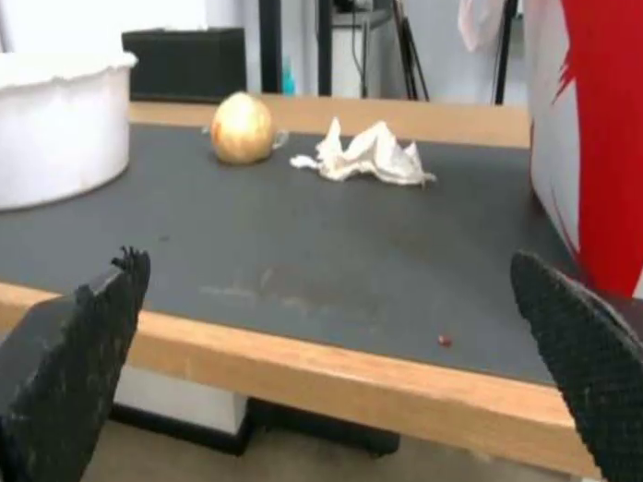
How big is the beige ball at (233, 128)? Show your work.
True size ≈ 7.3 cm
Edges: (210, 128), (273, 128)
Apparent size = 273 − 210 = 63 px
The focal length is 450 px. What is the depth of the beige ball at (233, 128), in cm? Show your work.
Depth = focal length × true size ÷ apparent size = 450 × 7.3 ÷ 63 = 52.1 cm
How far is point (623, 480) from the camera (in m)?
0.086
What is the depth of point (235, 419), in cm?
125.2
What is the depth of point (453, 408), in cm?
24.5
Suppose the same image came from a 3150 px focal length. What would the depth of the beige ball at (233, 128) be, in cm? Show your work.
Depth = focal length × true size ÷ apparent size = 3150 × 7.3 ÷ 63 = 365.0 cm
